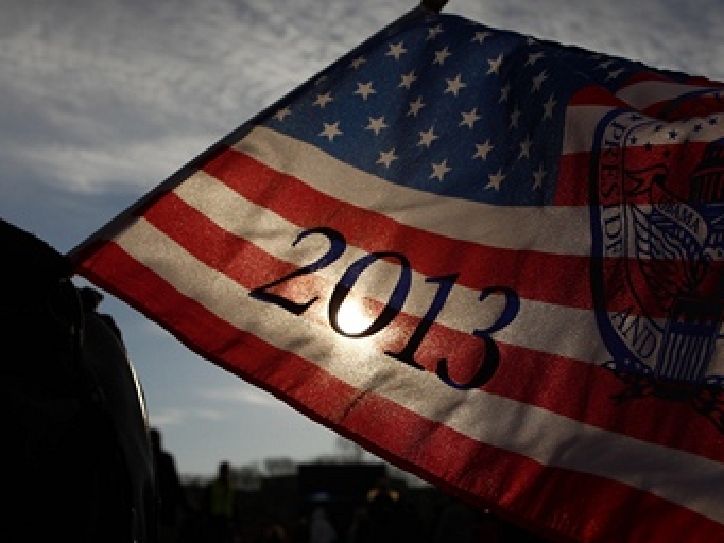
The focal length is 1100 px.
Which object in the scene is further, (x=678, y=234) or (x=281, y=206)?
(x=281, y=206)

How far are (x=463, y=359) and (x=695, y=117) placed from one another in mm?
765

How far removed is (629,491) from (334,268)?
1.01 metres

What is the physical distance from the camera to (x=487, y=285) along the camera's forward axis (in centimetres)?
264

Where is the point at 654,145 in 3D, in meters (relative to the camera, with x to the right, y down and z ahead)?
(0.67, -0.29, 2.53)

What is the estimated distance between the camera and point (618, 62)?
9.48 feet

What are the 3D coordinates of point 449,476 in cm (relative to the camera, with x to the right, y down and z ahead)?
(19, 45, 239)

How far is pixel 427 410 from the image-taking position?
249cm

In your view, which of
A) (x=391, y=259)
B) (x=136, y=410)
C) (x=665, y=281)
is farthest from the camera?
(x=391, y=259)

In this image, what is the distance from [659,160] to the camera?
2.50 m

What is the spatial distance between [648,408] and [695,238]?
40 cm

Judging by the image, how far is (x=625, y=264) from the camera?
2431 millimetres

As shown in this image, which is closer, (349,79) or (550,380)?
(550,380)

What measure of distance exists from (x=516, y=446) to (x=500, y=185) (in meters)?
0.73

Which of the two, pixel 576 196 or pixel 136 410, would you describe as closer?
pixel 136 410

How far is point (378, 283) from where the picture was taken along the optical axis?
2.76 metres

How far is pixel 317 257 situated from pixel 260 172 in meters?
0.35

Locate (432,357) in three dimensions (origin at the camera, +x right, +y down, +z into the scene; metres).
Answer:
(0.16, 0.20, 2.57)

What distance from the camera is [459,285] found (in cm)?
267

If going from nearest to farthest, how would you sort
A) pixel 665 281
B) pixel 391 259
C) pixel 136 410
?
1. pixel 136 410
2. pixel 665 281
3. pixel 391 259

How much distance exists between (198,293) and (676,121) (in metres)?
1.25

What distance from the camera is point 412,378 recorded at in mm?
2556

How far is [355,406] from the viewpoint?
2.58 metres
